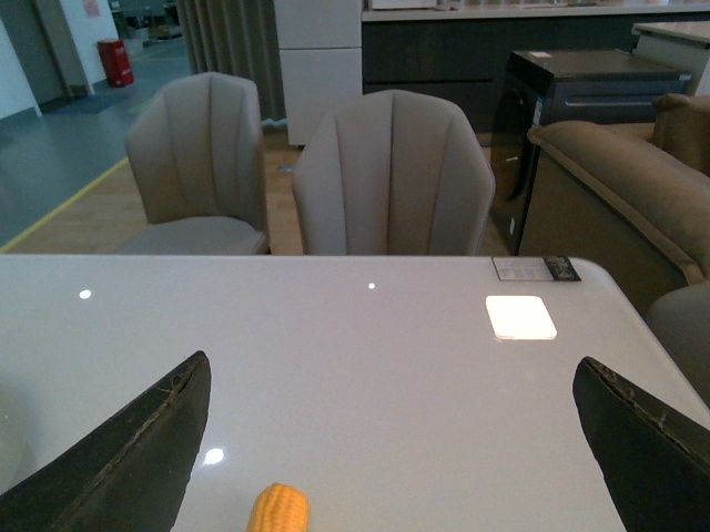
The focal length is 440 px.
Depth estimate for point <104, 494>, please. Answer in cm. Point <104, 494> sits about 6.4 cm away.
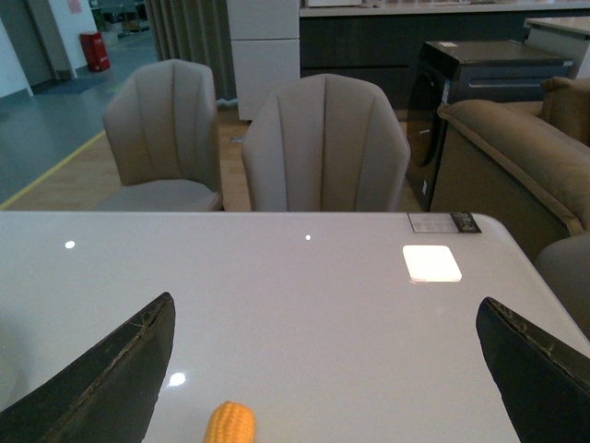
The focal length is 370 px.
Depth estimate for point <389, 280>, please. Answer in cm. Point <389, 280> sits about 64.2 cm away.
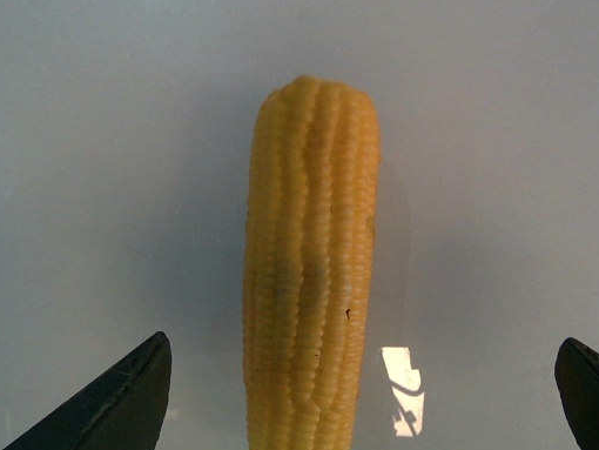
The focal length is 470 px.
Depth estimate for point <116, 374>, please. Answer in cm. Point <116, 374> sits about 8.5 cm away.
